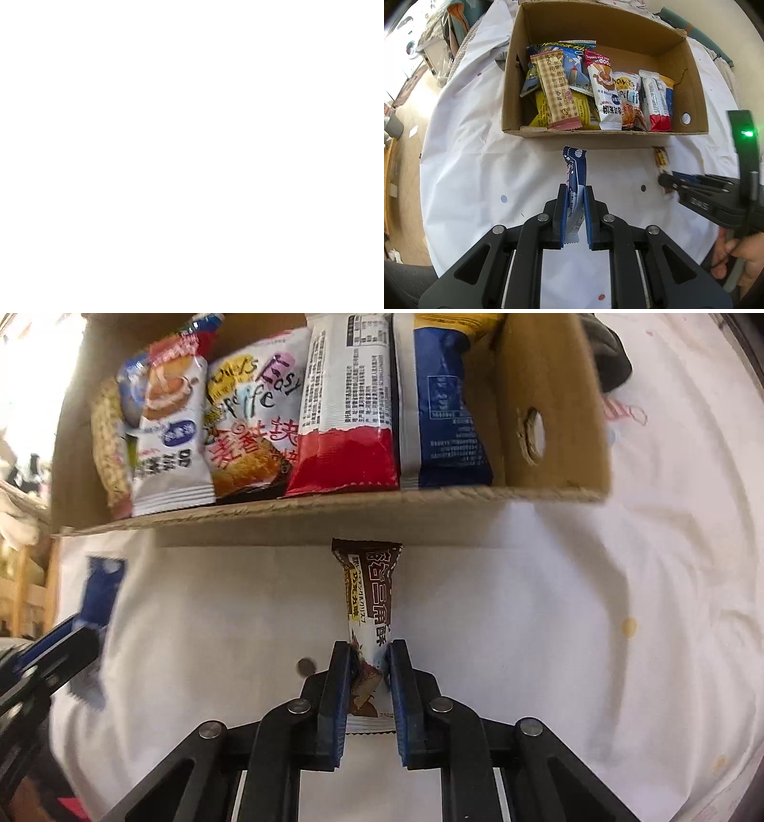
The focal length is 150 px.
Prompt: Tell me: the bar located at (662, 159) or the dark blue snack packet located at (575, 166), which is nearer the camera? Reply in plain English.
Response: From the camera's viewpoint, the closer of the bar located at (662, 159) and the dark blue snack packet located at (575, 166) is the dark blue snack packet.

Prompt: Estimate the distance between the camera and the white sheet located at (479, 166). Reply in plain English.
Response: Relative to the camera, the white sheet located at (479, 166) sits at a depth of 6.7in.

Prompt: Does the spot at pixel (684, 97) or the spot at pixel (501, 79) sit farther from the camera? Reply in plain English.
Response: Between the spot at pixel (501, 79) and the spot at pixel (684, 97), the one that lies farther from the camera is the spot at pixel (501, 79).

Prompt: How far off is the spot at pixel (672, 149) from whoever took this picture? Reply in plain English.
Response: From the lens, the spot at pixel (672, 149) is about 9.1in away.

